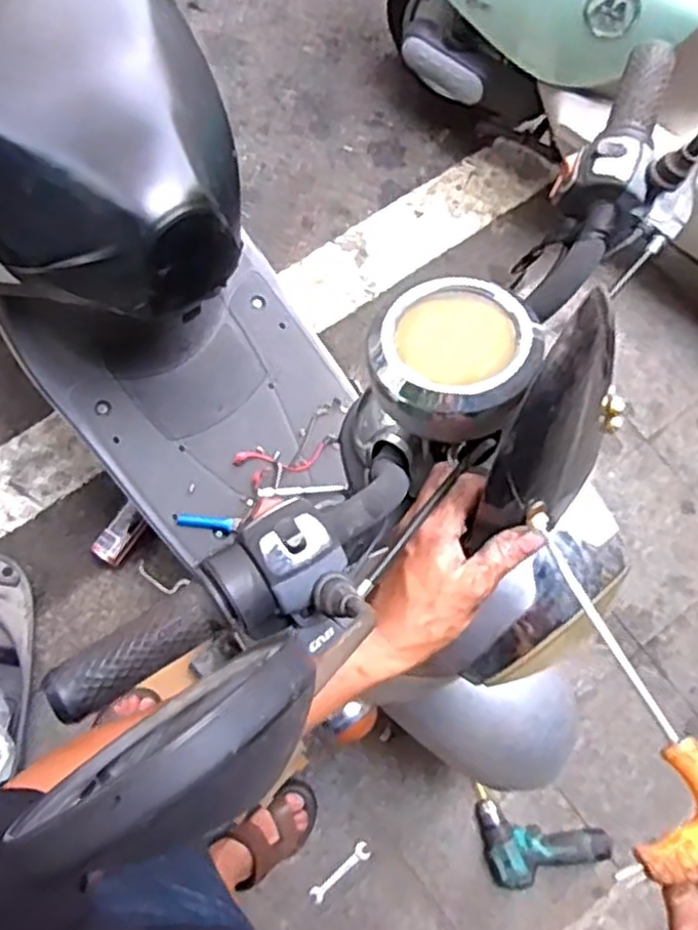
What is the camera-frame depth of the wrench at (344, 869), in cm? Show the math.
Edges: (310, 899), (368, 844)
True size parallel to the image plane ≈ 13.8 cm
Size in pixels = √((368 - 310)² + (899 - 844)²) = 80 px
Focal length ≈ 770 px
Distance = focal length · true size / size in pixels = 770 · 13.8 / 80 = 132.8 cm
